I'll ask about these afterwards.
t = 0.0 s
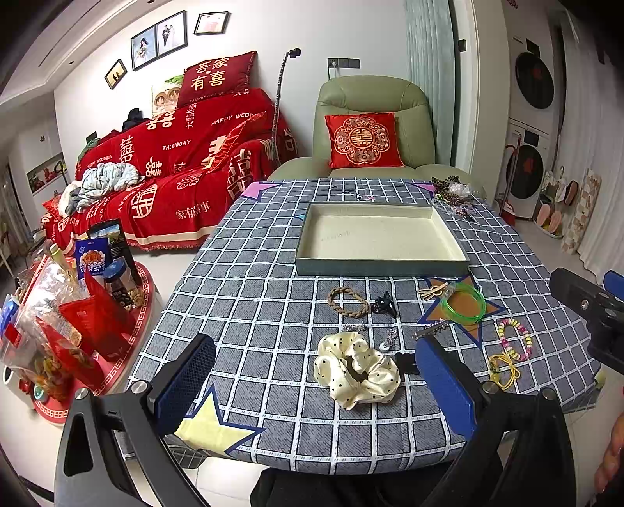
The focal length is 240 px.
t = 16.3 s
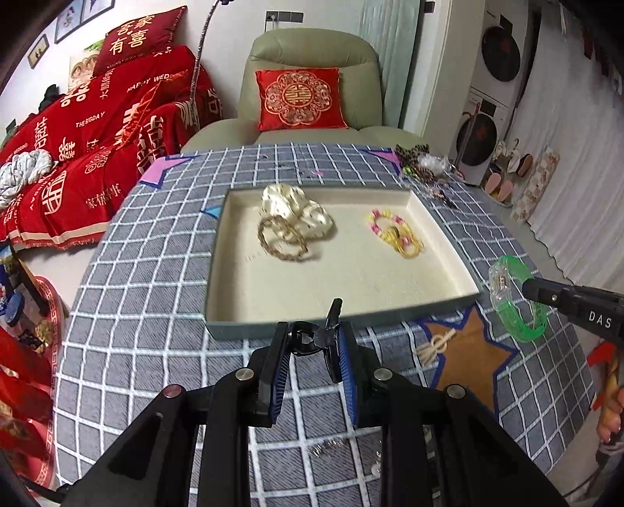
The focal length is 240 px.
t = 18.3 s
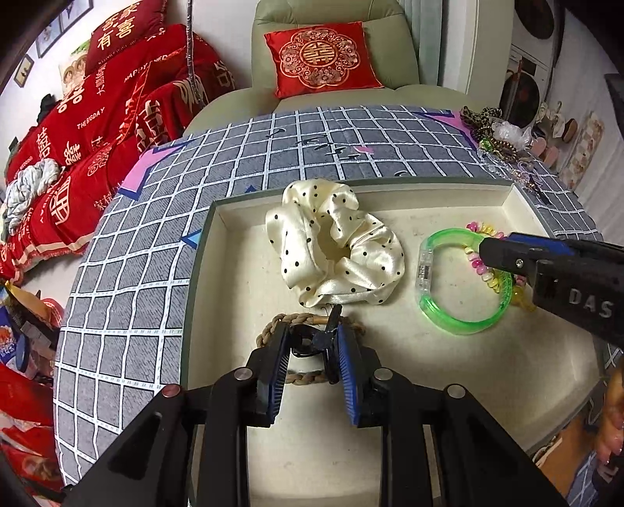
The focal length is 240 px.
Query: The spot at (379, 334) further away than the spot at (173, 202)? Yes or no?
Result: No
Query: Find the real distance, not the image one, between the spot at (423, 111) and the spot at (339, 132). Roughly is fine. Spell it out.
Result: Twenty centimetres
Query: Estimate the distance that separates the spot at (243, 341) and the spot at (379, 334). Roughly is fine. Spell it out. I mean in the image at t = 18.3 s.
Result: Nine centimetres
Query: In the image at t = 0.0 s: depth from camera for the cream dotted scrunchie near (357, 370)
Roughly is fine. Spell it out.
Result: Twenty-four centimetres
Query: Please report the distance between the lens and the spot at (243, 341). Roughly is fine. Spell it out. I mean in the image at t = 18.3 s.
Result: Fourteen centimetres
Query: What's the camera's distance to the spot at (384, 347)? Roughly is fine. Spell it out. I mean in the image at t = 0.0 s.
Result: Twenty-seven centimetres
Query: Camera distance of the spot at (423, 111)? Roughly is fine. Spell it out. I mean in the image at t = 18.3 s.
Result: Thirty-four centimetres
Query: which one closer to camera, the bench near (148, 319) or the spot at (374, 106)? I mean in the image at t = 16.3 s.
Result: The bench near (148, 319)
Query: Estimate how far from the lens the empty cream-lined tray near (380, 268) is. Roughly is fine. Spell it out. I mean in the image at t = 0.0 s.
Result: Thirty-seven centimetres
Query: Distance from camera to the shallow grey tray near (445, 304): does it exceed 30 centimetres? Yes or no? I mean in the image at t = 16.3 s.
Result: No
